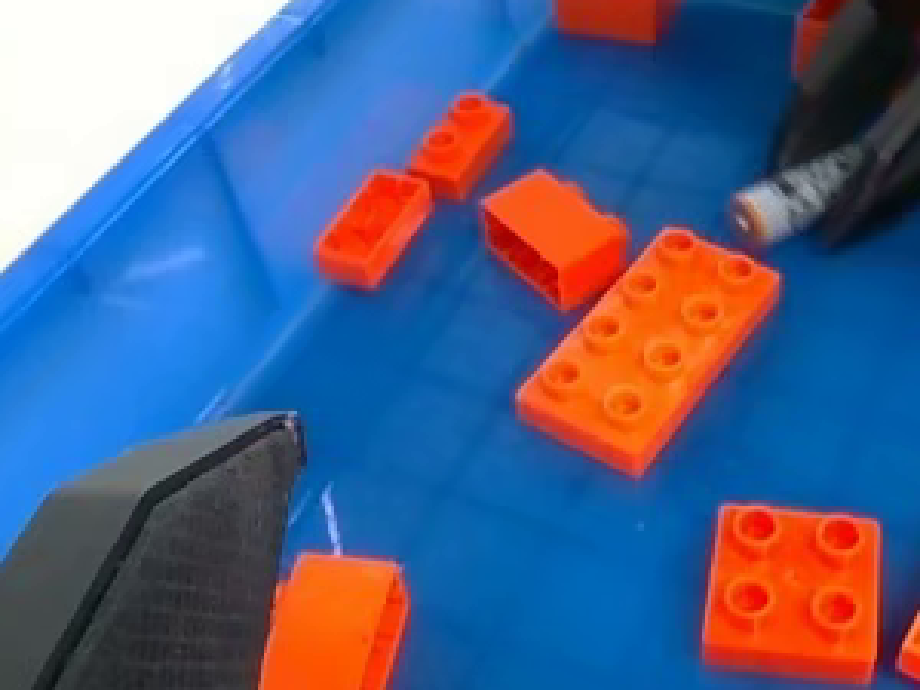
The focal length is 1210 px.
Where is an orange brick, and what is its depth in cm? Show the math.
Position in the image: (645, 357)
Opposite edges: (600, 306), (704, 387)
Size in the image = sqrt((704 - 600)^2 + (387 - 306)^2) = 132 px
Real size: about 2.8 cm
Depth = focal length * real size / size in the image = 1210 * 2.8 / 132 = 25.7 cm
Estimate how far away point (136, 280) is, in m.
0.22
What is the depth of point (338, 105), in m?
0.27
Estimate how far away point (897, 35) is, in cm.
27.7
